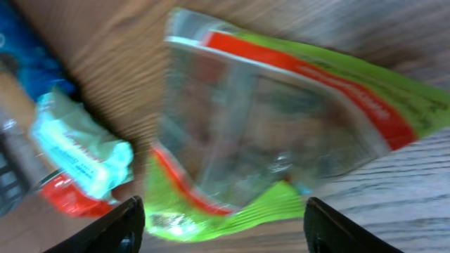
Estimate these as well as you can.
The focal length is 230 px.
Laterally, the packet at (x=285, y=112) lies away from the gripper tips by 3.6 cm right.
The along-axis distance from the fingertips to the blue Oreo pack works out to 15.7 cm.
The distance from the camera to the packet at (x=285, y=112) is 13.2 cm.
In the wrist view, the vertical jog that puts the tool tip in line with the blue Oreo pack is 3.7 cm up.
